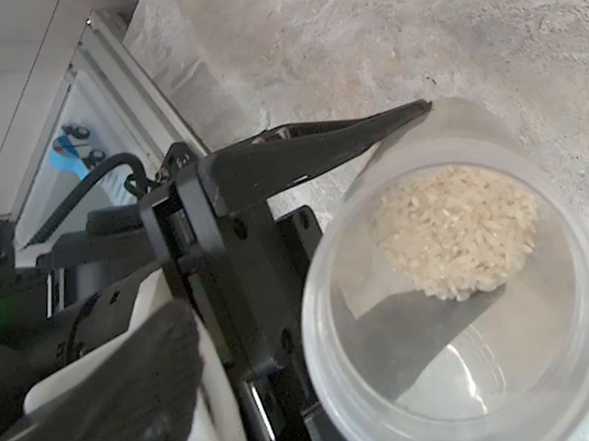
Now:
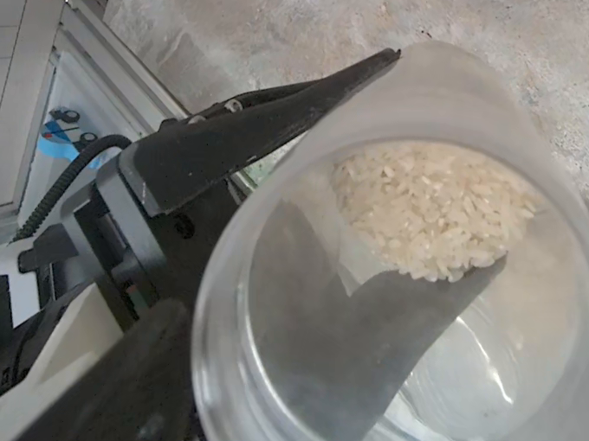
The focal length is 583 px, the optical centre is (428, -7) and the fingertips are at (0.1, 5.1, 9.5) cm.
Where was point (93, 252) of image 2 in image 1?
[165, 243]
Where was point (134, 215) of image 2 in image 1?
[205, 214]
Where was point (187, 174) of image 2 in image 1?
[252, 184]
